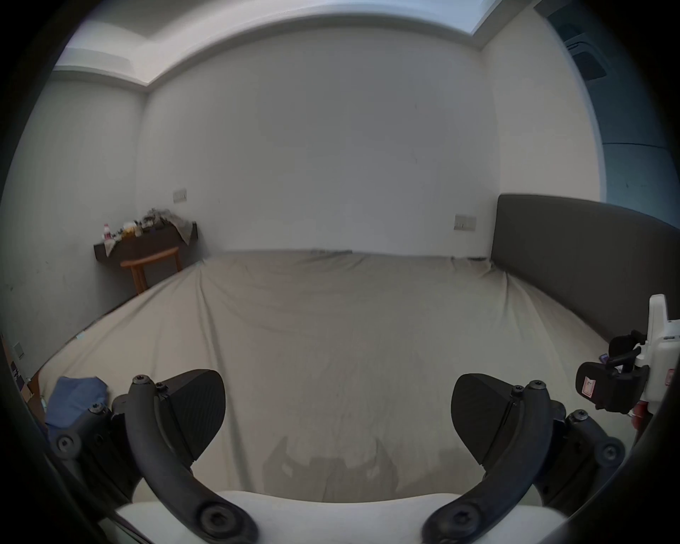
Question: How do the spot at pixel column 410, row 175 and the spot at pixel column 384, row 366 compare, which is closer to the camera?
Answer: the spot at pixel column 384, row 366

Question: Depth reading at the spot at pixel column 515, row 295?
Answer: 688 millimetres

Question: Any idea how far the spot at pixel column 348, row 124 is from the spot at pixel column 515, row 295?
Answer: 1330 millimetres

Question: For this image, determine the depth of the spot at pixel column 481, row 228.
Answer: 1193 millimetres

